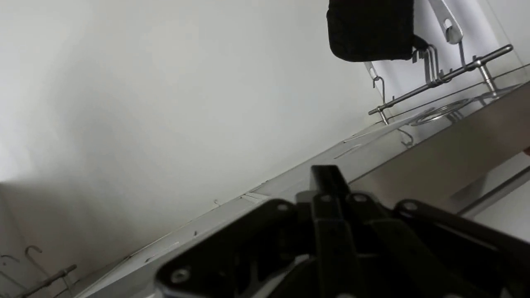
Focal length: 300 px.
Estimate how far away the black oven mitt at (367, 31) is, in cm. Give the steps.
True size ≈ 13.9 cm
Edge pixels: (328, 31), (413, 31)
Apparent size = 413 − 328 = 85 px
Distance from the camera = focal length × true size / apparent size = 300 × 13.9 / 85 = 49.1 cm
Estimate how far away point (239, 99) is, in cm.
67.8
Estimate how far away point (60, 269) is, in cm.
60.6
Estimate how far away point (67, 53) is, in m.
0.635
